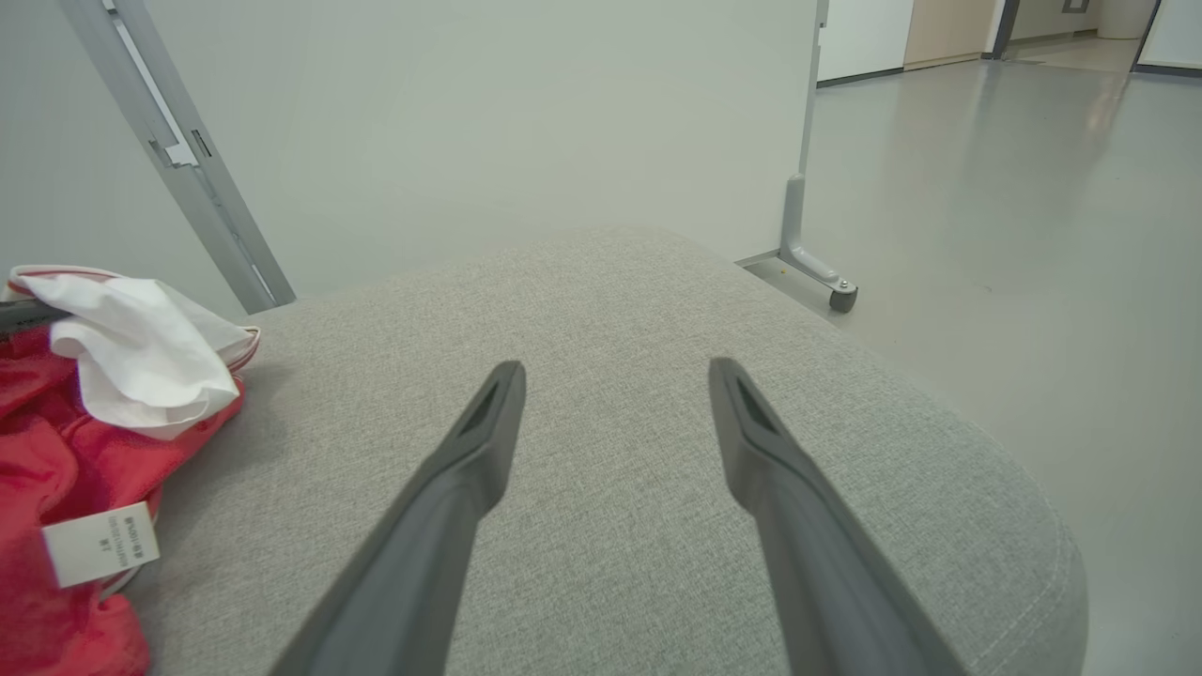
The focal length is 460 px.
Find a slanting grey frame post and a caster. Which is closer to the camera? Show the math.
Slanting grey frame post: pixel (198, 179), depth ≈ 60.4 cm
Caster: pixel (840, 299), depth ≈ 97.0 cm
Comparison: 60.4 < 97.0
Closer: slanting grey frame post
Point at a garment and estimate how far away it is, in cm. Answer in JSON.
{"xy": [85, 468], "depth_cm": 20.3}
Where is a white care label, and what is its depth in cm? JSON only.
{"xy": [101, 543], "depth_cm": 16.9}
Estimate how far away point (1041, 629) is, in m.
0.168
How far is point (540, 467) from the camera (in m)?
0.239
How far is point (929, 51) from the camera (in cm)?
321.1
